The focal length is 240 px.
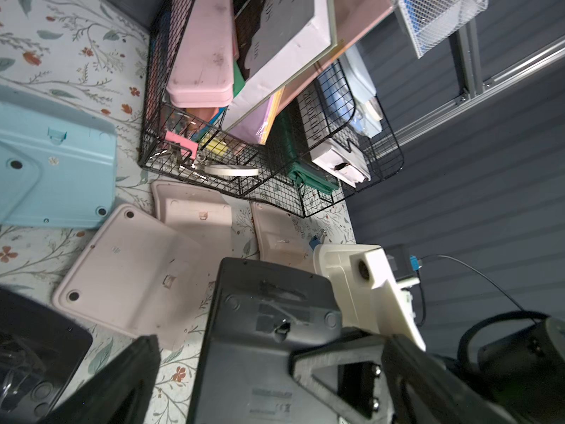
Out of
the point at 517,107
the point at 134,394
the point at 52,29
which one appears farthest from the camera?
the point at 517,107

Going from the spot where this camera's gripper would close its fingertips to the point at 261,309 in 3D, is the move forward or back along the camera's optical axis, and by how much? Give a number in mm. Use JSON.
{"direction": "forward", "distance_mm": 96}

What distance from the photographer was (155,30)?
0.419 meters

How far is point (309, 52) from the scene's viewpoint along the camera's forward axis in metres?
0.303

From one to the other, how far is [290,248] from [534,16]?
74.1 centimetres

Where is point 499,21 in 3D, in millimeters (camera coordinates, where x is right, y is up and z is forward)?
(485, 403, 566)

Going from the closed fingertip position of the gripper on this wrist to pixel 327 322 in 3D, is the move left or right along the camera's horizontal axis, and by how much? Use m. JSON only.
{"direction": "right", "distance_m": 0.043}

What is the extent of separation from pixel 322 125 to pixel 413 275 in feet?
0.892

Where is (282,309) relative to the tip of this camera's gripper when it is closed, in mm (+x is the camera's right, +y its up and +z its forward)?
(5, -24, 100)

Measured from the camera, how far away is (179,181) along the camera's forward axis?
37.1 cm

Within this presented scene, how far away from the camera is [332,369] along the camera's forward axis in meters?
0.188

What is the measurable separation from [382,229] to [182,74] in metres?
0.757

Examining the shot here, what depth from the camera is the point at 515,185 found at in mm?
659

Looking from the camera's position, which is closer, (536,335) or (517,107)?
(536,335)

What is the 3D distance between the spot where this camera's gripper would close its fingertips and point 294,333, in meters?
0.106

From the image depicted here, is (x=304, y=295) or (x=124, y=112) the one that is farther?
(x=124, y=112)

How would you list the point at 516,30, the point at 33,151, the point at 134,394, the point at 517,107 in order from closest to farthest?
the point at 134,394 < the point at 33,151 < the point at 516,30 < the point at 517,107

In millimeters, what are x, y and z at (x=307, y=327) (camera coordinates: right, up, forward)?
(20, -88, 197)

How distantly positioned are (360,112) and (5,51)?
0.486m

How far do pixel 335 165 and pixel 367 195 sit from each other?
49.5 centimetres

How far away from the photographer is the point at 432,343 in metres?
0.694

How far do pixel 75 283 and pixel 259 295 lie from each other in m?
0.187

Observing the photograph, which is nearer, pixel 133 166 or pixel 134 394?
pixel 134 394

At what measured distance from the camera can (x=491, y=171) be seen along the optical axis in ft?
2.287

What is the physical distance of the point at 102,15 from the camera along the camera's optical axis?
14.41 inches

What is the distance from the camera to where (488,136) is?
719mm

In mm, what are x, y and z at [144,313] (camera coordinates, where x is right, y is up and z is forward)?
(-148, -102, 245)
